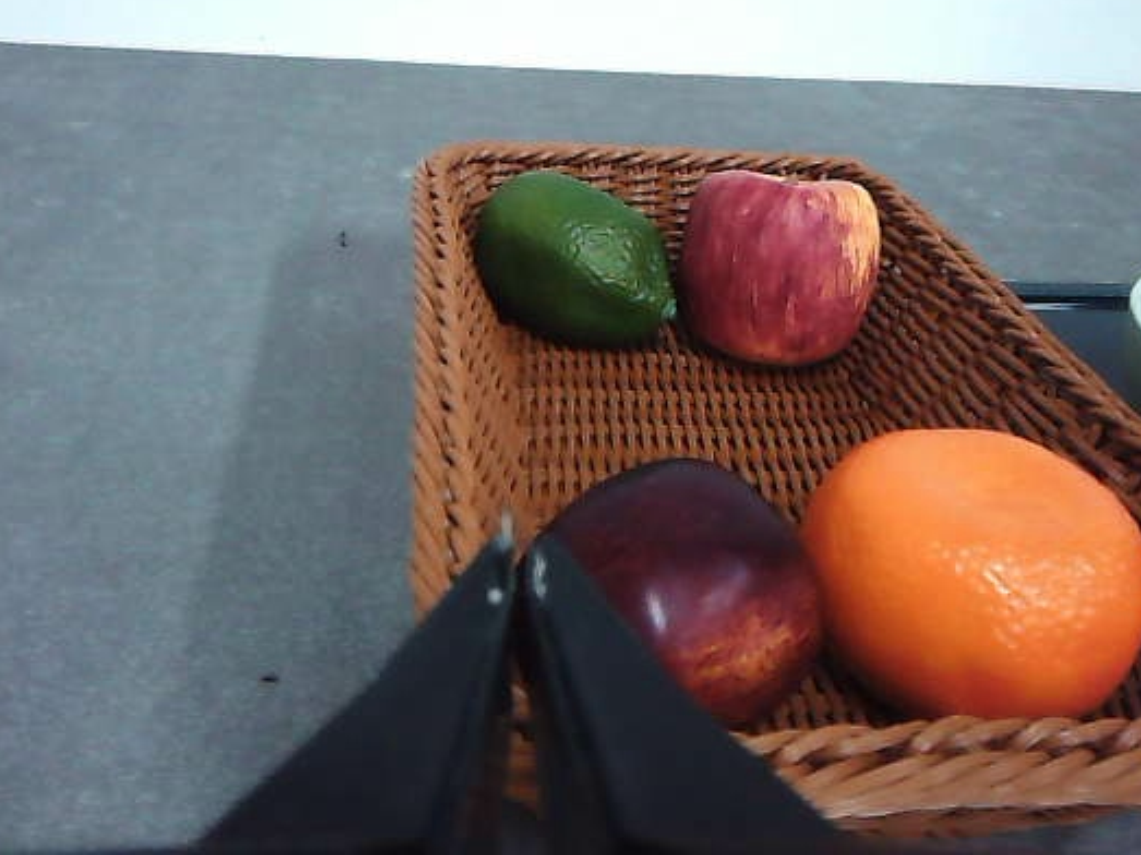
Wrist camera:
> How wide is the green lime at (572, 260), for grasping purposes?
approx. 0.057 m
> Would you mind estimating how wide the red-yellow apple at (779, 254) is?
approx. 0.068 m
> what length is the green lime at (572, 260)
approx. 0.080 m
